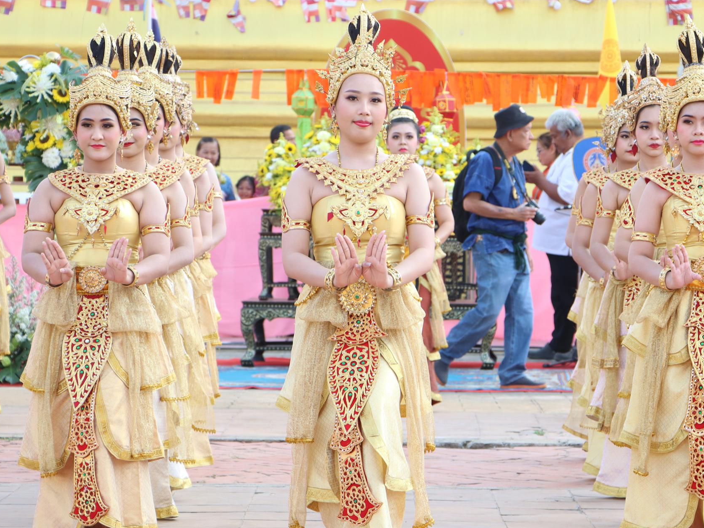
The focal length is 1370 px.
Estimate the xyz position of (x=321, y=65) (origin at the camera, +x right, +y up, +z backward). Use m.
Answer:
(-0.41, 2.70, -18.79)

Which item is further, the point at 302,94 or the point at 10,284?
the point at 302,94

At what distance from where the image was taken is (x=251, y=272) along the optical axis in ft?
43.1

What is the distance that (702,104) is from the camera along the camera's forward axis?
5452 millimetres

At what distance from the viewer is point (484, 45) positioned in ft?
61.6

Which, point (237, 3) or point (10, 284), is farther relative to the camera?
point (237, 3)

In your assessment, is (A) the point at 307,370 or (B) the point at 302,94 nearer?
(A) the point at 307,370

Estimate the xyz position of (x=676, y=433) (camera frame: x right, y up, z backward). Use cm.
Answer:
(127, -66, -532)

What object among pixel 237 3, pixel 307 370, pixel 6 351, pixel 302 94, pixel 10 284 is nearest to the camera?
pixel 307 370

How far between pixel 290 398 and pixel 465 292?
703cm

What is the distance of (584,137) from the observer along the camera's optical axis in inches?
645

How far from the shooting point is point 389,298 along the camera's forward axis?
497 centimetres

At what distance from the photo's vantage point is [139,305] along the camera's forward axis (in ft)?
18.0

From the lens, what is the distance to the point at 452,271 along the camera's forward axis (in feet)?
39.9

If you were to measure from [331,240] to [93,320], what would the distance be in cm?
106

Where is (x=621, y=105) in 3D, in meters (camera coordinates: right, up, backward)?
(1.42, 0.84, -7.20)

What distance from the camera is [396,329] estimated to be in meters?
4.97

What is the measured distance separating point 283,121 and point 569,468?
38.3 ft

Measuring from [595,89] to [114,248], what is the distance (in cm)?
1127

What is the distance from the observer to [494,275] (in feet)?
33.7

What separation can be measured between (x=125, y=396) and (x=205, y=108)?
13.8 m

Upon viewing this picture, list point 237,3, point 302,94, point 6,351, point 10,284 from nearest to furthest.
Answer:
point 6,351 < point 10,284 < point 302,94 < point 237,3

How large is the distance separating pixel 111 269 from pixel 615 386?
2780 mm
